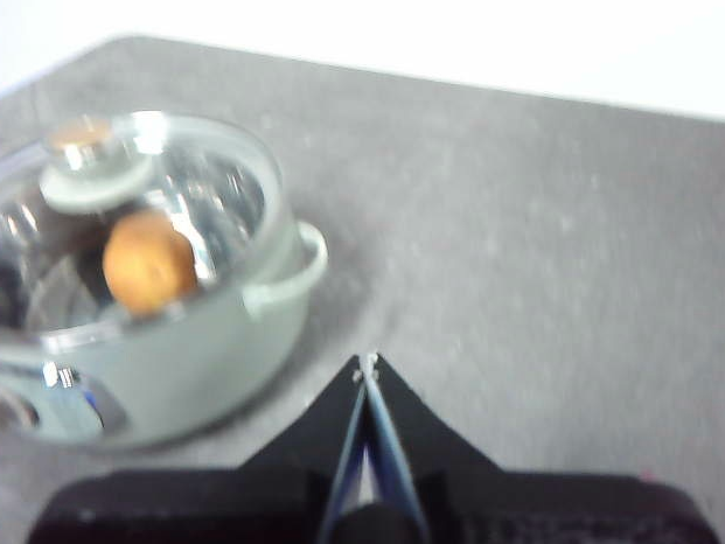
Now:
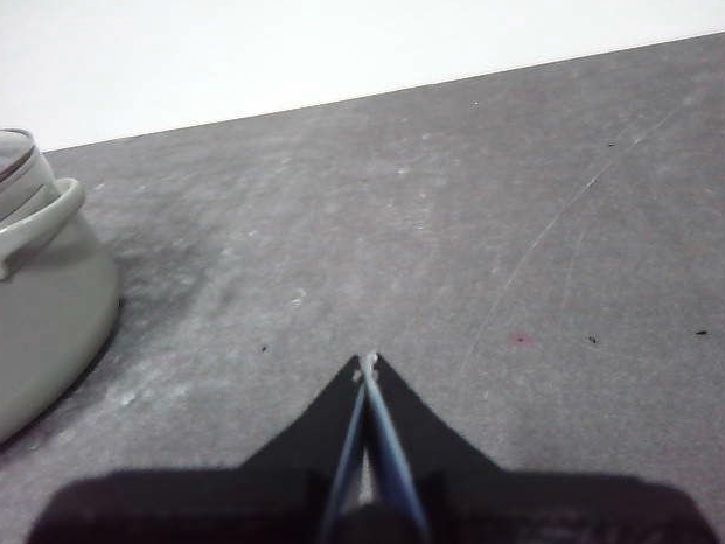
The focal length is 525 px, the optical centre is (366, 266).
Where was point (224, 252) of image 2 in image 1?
[389, 263]
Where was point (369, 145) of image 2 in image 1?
[535, 170]
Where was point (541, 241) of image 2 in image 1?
[688, 374]
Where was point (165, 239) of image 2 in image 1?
[333, 223]
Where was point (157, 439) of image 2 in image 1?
hidden
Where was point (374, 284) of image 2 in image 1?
[526, 361]
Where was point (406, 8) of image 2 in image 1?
[616, 20]
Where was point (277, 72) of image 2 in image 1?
[456, 41]
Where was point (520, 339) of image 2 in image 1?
hidden
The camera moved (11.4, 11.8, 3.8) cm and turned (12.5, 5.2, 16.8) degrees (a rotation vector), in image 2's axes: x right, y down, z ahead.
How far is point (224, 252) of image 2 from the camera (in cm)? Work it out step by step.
In image 1: (389, 263)
Lens distortion: small
With the camera's turn undone = (389, 263) rotated by (-12.5, -5.2, -16.8) degrees = (357, 378)
Disparity in x = 357 - 224 = 133 px
Pixels from centre = 357 - 366 = -9 px
Depth = (focal length · move right - pixels from centre · move ahead) / disparity = (525 · 11.4 - (-9) · 3.8) / 133 = (5985 - (-34.2)) / 133 = 6019.2 / 133 = 45.3 cm
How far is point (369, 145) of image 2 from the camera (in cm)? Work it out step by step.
In image 1: (535, 170)
Lens distortion: small
With the camera's turn undone = (535, 170) rotated by (-12.5, -5.2, -16.8) degrees = (464, 249)
Disparity in y = 249 - 145 = 104 px
Pixels from centre = 249 - 266 = -17 px
Depth = (focal length · move down - pixels from centre · move ahead) / disparity = (525 · 11.8 - (-17) · 3.8) / 104 = (6195 - (-64.6)) / 104 = 6259.6 / 104 = 60.2 cm
